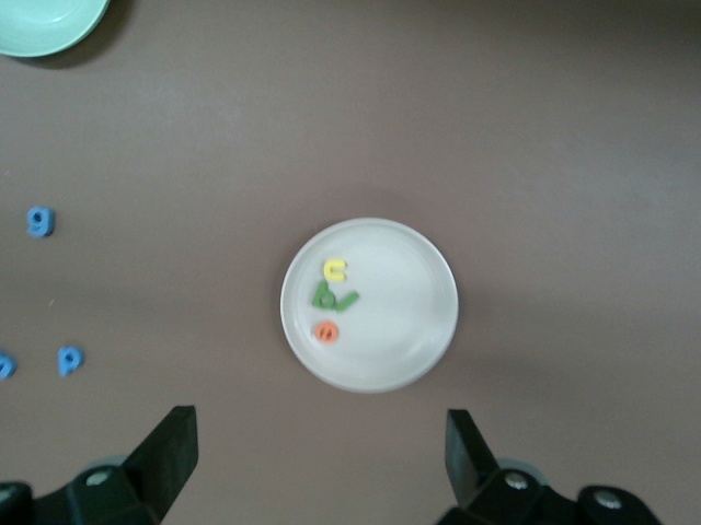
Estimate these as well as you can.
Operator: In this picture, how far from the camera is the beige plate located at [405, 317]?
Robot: 50.2 centimetres
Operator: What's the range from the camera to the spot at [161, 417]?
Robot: 52.4 centimetres
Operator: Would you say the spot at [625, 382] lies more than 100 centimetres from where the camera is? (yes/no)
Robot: no
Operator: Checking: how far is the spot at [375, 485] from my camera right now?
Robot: 53.7 centimetres
